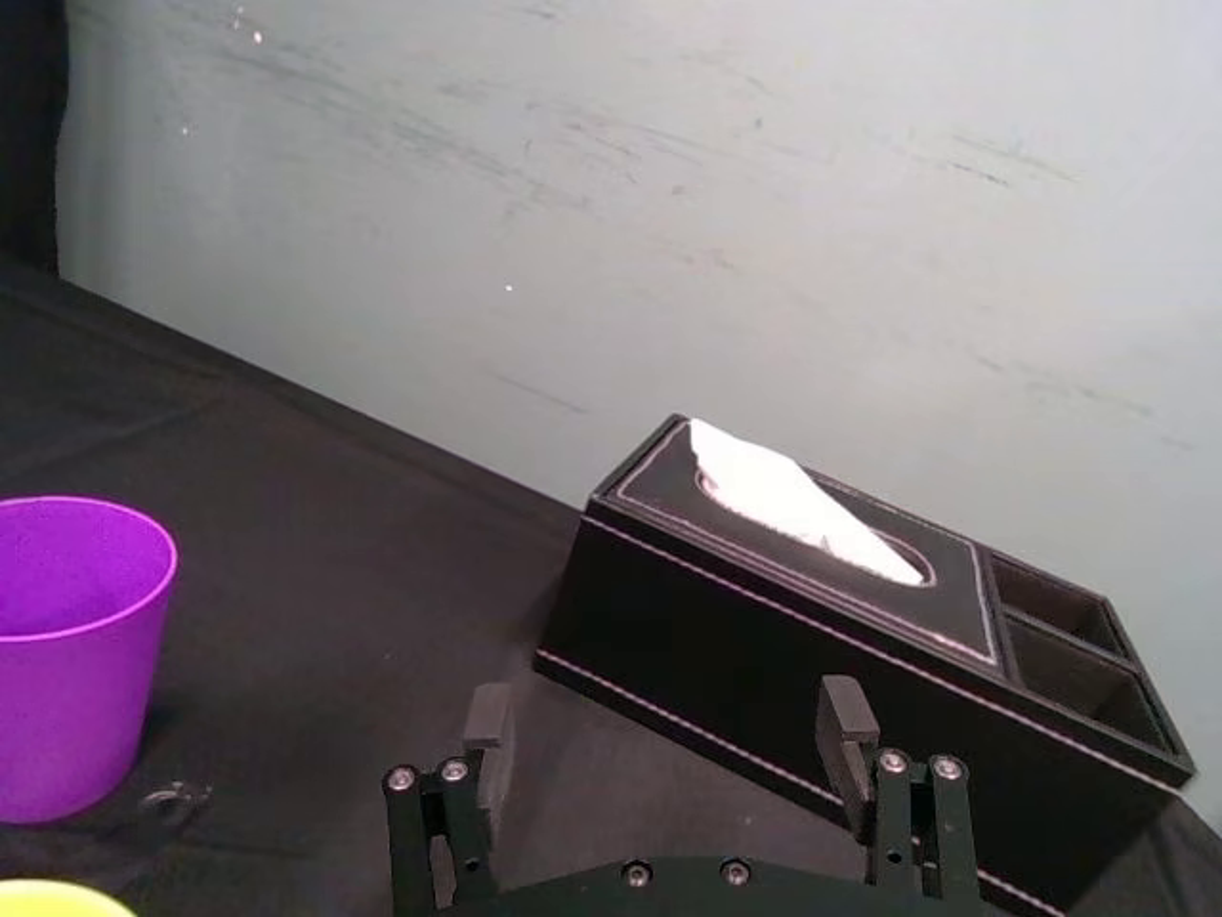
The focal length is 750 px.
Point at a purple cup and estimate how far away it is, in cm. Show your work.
Location: (86, 564)
Edges: (88, 499), (88, 805)
Size in the image = 805 - 499 = 306 px
Actual size ≈ 9.3 cm
Distance from the camera = focal length · actual size / size in the image = 750 · 9.3 / 306 = 22.8 cm
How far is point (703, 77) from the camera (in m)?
0.603
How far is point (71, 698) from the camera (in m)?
0.198
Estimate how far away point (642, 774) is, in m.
0.308
